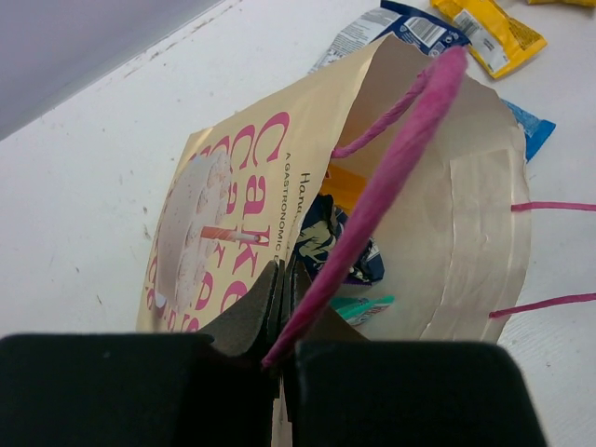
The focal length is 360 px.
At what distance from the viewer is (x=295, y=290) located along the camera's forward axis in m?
0.115

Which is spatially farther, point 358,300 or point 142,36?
point 142,36

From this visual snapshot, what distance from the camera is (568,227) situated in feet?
1.255

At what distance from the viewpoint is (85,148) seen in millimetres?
468

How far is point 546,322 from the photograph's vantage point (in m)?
0.365

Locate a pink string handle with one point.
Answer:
(391, 168)

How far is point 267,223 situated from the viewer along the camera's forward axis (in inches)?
6.30

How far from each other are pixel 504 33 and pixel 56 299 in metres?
0.608

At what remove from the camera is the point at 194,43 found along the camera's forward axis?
0.486 m

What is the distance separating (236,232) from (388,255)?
0.158 meters

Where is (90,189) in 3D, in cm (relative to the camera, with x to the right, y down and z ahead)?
(-26.9, -4.7, 45.4)

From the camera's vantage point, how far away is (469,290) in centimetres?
24.4

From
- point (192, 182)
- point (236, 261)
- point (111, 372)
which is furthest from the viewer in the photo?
point (192, 182)

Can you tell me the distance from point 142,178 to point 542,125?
47.0cm

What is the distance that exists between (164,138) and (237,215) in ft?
1.061

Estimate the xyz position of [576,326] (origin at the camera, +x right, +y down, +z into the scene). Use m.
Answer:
(0.275, 0.101, 0.361)

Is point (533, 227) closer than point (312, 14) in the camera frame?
Yes

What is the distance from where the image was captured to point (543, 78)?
421mm
